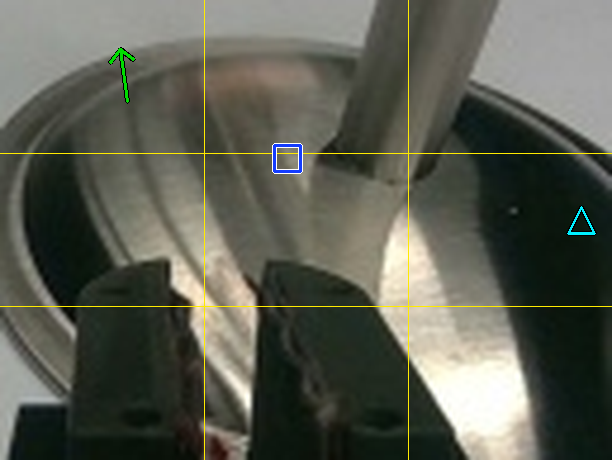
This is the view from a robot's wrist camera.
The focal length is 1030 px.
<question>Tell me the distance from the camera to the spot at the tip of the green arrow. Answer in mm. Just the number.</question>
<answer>245</answer>
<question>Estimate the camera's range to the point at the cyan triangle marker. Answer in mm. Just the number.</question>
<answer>208</answer>
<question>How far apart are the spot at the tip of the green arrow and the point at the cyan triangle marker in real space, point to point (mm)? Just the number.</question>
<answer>110</answer>
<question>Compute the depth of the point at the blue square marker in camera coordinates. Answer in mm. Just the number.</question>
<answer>207</answer>
